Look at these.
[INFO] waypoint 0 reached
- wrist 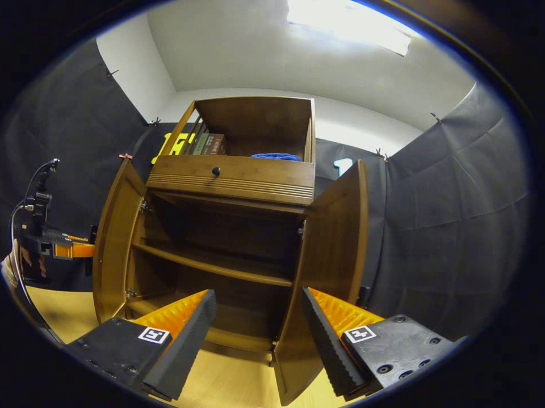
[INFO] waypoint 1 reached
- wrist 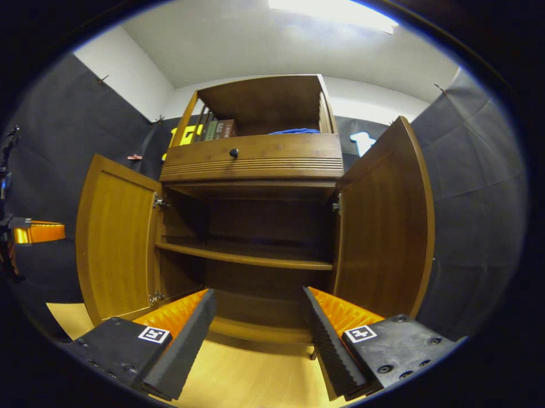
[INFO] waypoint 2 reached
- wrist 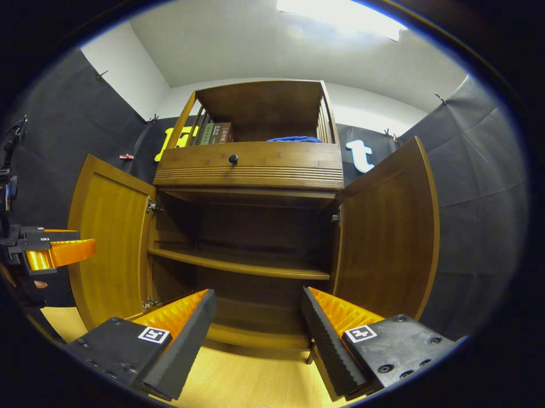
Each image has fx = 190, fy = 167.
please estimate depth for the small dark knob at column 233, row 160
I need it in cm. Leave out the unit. 44.7
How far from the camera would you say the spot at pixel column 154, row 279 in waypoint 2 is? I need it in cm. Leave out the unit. 45.7
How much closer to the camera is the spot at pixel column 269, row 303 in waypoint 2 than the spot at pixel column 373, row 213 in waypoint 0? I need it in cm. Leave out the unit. 35.6
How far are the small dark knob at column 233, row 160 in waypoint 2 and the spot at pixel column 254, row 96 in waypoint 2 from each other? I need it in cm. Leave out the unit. 48.6
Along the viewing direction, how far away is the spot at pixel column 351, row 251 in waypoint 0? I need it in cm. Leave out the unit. 20.1
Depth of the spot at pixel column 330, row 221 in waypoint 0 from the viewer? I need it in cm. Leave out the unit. 29.7
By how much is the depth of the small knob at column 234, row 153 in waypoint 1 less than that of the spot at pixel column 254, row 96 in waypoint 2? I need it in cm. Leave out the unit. 18.6
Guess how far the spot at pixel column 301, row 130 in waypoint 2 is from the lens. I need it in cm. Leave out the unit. 89.4
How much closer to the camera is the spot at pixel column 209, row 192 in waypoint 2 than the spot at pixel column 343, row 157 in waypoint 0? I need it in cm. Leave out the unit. 75.7
